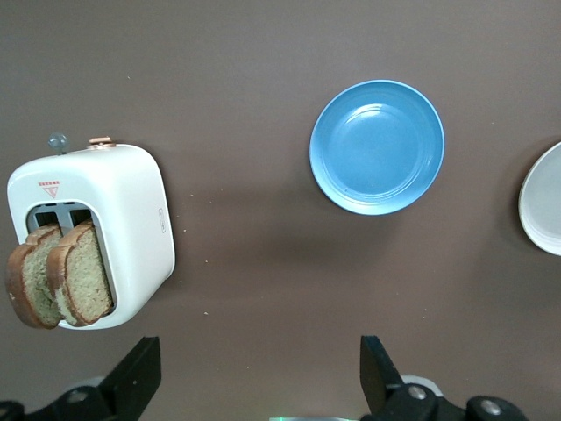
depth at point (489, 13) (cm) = 47.3
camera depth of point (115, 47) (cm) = 49.4
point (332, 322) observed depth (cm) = 61.0
